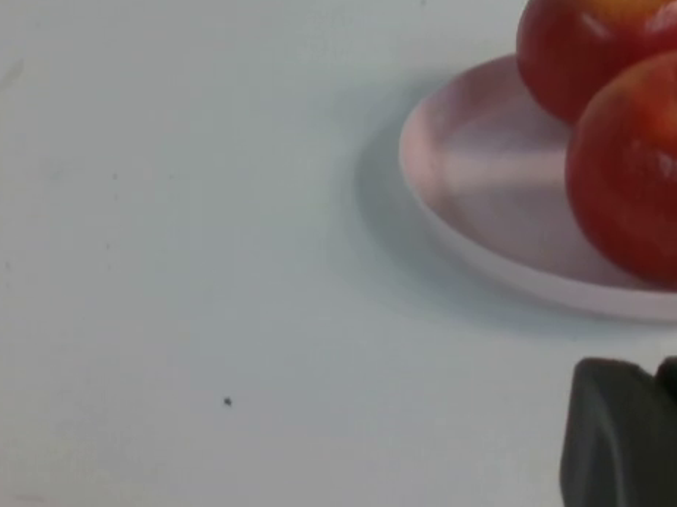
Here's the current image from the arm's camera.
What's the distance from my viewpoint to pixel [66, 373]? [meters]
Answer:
0.301 m from the camera.
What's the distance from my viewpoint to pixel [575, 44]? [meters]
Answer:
0.361 m from the camera.
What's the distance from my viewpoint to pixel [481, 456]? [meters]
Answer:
0.270 m from the camera.
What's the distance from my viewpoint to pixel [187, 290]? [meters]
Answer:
0.333 m from the camera.
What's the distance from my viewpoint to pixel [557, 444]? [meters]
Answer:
0.273 m from the camera.
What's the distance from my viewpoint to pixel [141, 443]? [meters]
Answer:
0.276 m from the camera.
